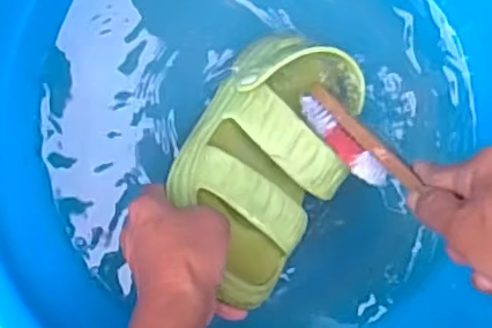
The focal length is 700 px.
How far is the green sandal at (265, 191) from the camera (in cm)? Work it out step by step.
Endpoints: (362, 71), (218, 299)
Actual span ≈ 20.1 cm
Apparent span = √((362 − 218)² + (299 − 71)²) = 270 px
Distance = focal length × actual span / apparent span = 700 × 20.1 / 270 = 52.1 cm
